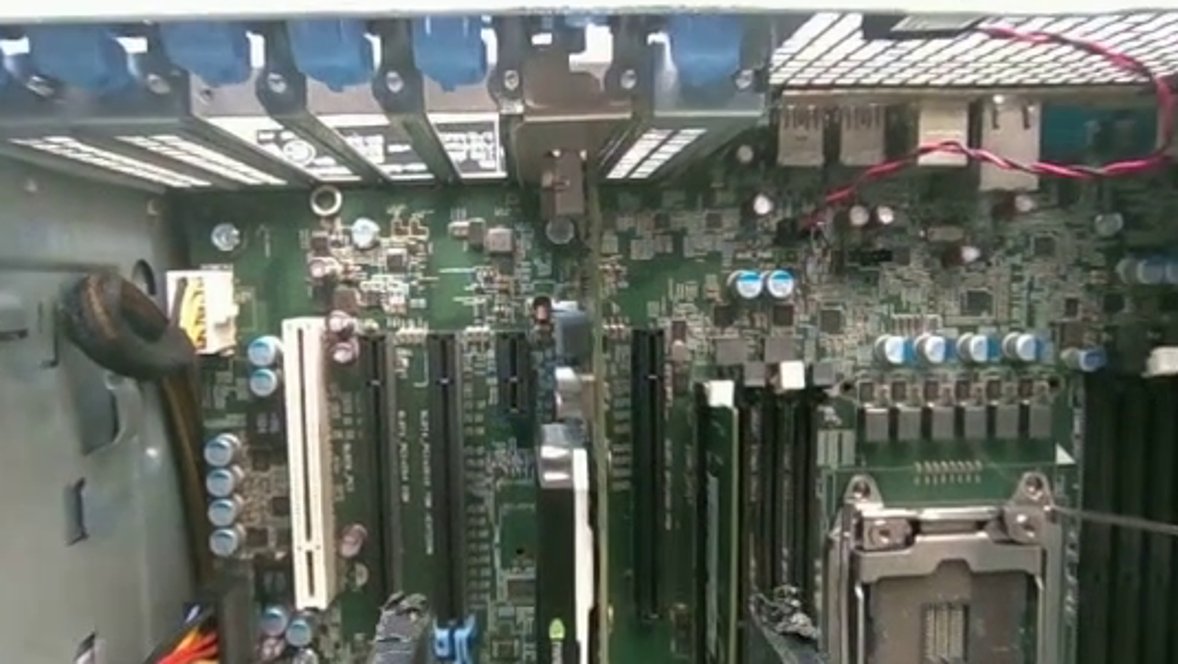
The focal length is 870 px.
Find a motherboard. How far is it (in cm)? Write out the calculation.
Location: (642, 421)
Edge pixels: (214, 527), (1084, 457)
Apparent size = sqrt((1084 - 214)^2 + (527 - 457)^2) = 873 px
Real size ≈ 27.2 cm
Depth = focal length * real size / apparent size = 870 * 27.2 / 873 = 27.1 cm
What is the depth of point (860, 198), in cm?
26.1
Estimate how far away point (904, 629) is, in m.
0.273
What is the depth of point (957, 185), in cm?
26.4
